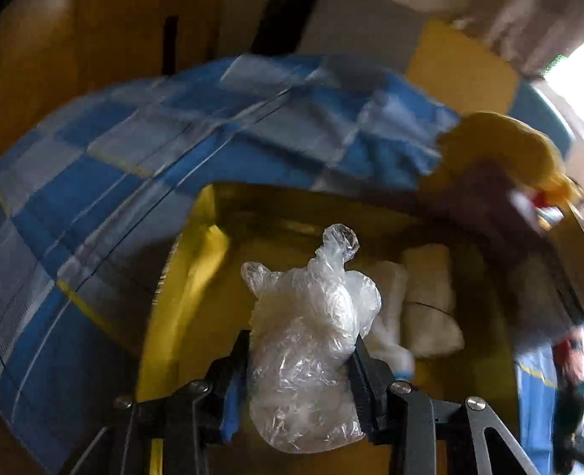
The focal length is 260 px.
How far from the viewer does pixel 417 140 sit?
0.42 m

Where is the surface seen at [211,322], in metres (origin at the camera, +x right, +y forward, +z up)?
(-0.061, 0.181, -0.062)

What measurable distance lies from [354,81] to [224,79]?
11.75 inches

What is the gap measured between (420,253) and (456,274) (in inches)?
1.95

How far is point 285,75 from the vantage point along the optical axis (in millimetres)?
521

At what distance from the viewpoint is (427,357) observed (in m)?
0.19

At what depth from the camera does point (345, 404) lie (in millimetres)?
87

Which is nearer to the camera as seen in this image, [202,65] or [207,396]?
[207,396]

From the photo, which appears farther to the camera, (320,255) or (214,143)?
(214,143)

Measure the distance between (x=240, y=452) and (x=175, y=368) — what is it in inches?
2.93

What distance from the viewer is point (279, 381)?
0.287ft

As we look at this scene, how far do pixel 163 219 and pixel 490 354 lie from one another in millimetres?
336

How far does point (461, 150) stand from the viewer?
25.8cm

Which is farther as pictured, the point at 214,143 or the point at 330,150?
the point at 330,150

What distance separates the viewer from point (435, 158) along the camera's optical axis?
400 millimetres

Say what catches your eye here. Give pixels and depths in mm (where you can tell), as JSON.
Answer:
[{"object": "yellow bin", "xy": [182, 295], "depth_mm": 178}, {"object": "crumpled clear plastic bag", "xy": [308, 346]}]

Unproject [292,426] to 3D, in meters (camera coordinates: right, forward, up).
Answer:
(0.000, 0.081, -0.072)

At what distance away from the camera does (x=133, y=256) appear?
0.20 metres
